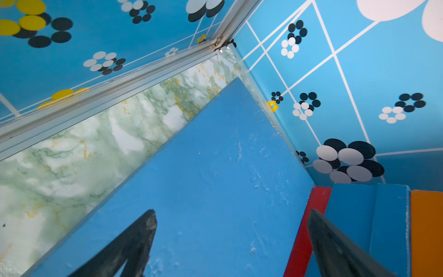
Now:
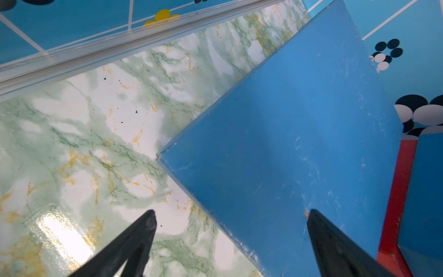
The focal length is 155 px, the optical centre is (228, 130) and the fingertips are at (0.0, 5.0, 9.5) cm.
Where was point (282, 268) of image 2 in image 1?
out of view
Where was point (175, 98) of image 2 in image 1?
[62, 195]
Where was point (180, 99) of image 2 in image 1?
[69, 194]
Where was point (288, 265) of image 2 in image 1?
out of view
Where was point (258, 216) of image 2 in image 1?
out of view
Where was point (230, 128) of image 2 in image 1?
out of view
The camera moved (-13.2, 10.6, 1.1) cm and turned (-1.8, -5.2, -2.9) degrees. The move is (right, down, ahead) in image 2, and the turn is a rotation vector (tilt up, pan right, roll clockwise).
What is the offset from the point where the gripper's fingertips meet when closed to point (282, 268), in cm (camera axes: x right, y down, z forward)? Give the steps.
In image 1: out of view, so can't triangulate
Estimated depth ≈ 12.6 cm
Right of the camera ≈ 4.3 cm
Down from the camera ≈ 10.5 cm
From the fingertips = (right, down, depth) − fingertips = (4.3, 10.5, 12.6) − (0.0, 5.0, 9.5) = (4.3, 5.5, 3.1) cm
Would the fingertips close on that exact spot? no
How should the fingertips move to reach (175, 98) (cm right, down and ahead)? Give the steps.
In image 1: (62, 195)
Lens distortion: small
With the camera's turn undone = (62, 195) rotated by (1.8, 5.2, 2.9) degrees = (89, 177)
Shift in x = 89 − 175 = -86 px
Pixels from centre = 89 − 228 = -139 px
Depth = (focal length × move right − pixels from centre × move ahead) / shift = (155 × (-13.2) − (-139) × 1.1) / (-86) = (-2046 − (-152.9)) / (-86) = -1893.1 / (-86) = 22.0 cm
Right of the camera ≈ -7.6 cm
Down from the camera ≈ -4.2 cm
From the fingertips = (right, down, depth) − fingertips = (-7.6, -4.2, 22.0) − (0.0, 5.0, 9.5) = (-7.6, -9.2, 12.5) cm
Would the fingertips close on that exact spot? no
